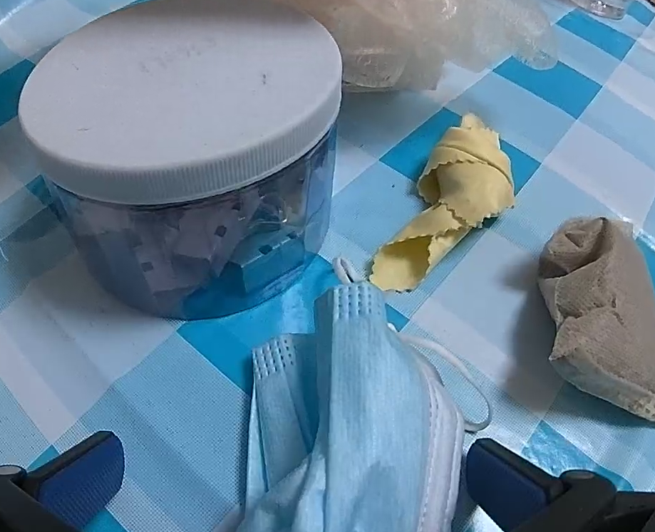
<question>What's the camera depth reading for point (25, 120)? (Unit: inches) Just the number.</question>
<answer>5.0</answer>
<question>In terms of distance to the camera, which is greater: point (189, 464) or point (453, 293)?</question>
<answer>point (453, 293)</answer>
<question>Of point (582, 124) and point (555, 304), which has the smaller depth?</question>
<answer>point (555, 304)</answer>
<question>distance between point (555, 304) and point (189, 464)? (Unit: inches) Just the number.</question>
<answer>4.9</answer>
<question>Tell me the distance between the camera and point (600, 97). (Unit: inches) Just the number.</question>
<answer>10.8</answer>
